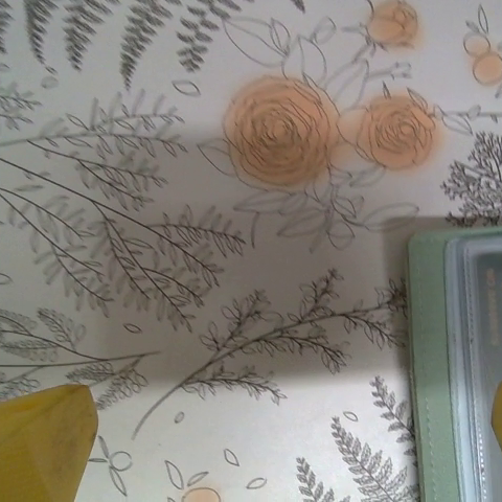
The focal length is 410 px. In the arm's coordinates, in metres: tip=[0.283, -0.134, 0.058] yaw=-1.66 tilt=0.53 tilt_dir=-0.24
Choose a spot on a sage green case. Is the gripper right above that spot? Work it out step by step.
Sage green case: at (430, 368)
Where the gripper would land: (284, 362)
Gap right in the image ≈ 0.048 m
Gap up in the image ≈ -0.002 m
Image right, in the arm's axes = (cos(yaw), sin(yaw)) = (cos(-1.66), sin(-1.66)) = (-0.089, -0.996)
Image up, in the arm's axes = (-sin(yaw), cos(yaw)) = (0.996, -0.089)
Move = gap right * image right + gap up * image up = 0.048 * (-0.089, -0.996) + (-0.002) * (0.996, -0.089) = (-0.006, -0.048) m
Goal = tip + move = (0.283, -0.134) + (-0.006, -0.048) = (0.277, -0.182) m
Length of the move = sqrt((-0.006)^2 + (-0.048)^2) = 0.048 m
Lined up (within 0.02 m)? 0.048 >= 0.02, so no
